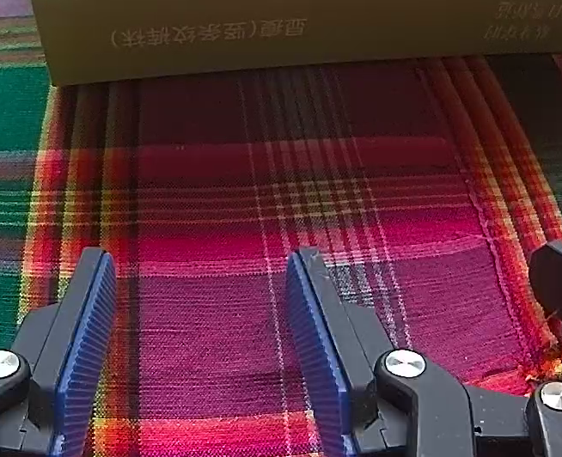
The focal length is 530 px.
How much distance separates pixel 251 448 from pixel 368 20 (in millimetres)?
127

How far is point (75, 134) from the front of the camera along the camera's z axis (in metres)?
0.149

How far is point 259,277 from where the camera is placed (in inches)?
5.26

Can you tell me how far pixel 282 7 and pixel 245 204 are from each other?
0.192 ft

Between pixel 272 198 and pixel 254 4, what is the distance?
56 millimetres

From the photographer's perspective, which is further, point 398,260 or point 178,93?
point 178,93

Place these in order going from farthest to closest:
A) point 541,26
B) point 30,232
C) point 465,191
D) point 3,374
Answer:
point 541,26 → point 465,191 → point 30,232 → point 3,374

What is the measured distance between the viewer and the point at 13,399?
0.072 meters

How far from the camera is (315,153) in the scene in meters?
0.155

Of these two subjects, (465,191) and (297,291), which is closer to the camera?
(297,291)

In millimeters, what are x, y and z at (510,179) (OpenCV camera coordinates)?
(74, -13, 159)

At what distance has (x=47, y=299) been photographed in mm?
123

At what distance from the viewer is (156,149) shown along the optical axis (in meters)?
0.149

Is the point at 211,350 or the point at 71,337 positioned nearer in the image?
the point at 71,337

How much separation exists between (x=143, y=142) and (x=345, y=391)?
10.0 centimetres

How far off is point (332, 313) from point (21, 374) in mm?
55

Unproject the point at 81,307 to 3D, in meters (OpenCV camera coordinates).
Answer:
(-0.037, 0.016, 0.094)

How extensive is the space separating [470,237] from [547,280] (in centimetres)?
2.6

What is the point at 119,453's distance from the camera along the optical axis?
10.7 centimetres

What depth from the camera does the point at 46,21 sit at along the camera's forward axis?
0.427 ft

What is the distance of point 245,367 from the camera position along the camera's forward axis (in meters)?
0.121

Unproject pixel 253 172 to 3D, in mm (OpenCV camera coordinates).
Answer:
(-8, -16, 149)

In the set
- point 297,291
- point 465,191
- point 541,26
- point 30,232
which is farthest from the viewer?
point 541,26
